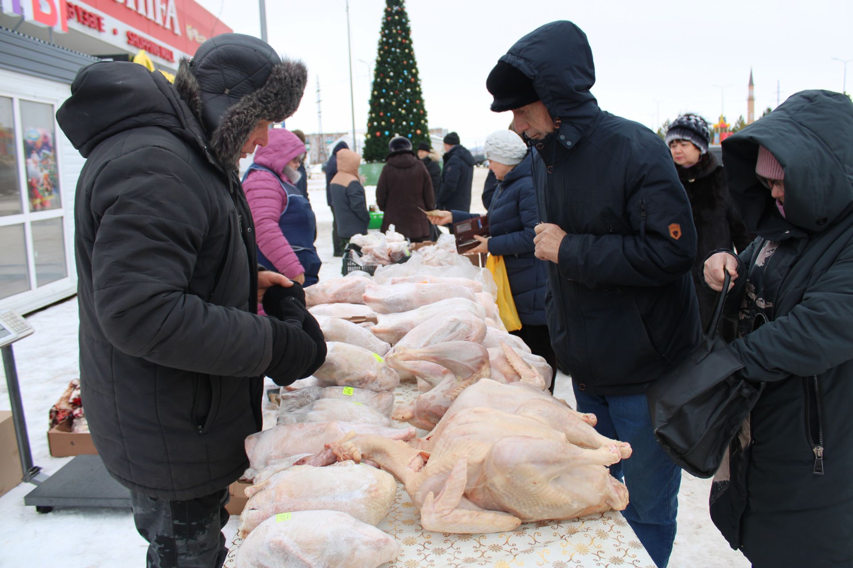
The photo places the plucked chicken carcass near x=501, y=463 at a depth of 1.5 m.
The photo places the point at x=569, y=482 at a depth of 1.6 m.
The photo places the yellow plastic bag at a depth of 3.3 m.
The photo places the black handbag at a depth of 1.7 m.
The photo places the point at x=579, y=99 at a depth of 2.0 m.
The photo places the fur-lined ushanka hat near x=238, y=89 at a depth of 1.7 m.
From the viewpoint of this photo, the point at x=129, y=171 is 1.5 m away.
